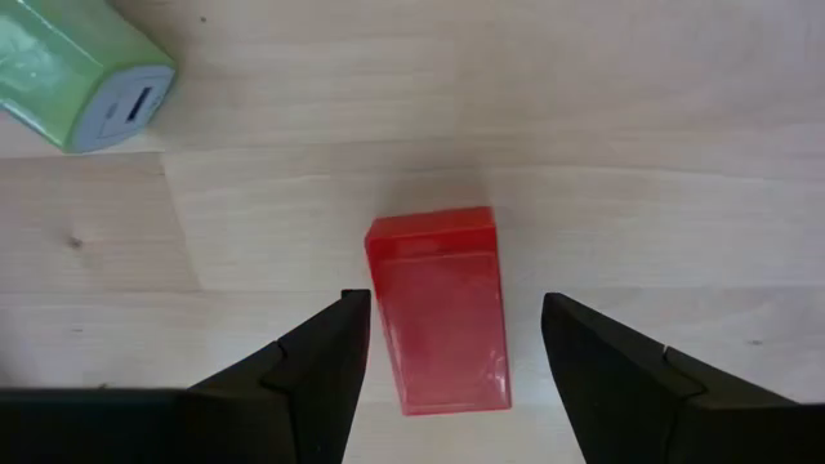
Horizontal direction for moving the green block located at (81, 67) to the red block located at (438, 309)? (left/right)
right

Compared with the red block located at (438, 309), is the green block located at (81, 67) down or up in the picture?
up

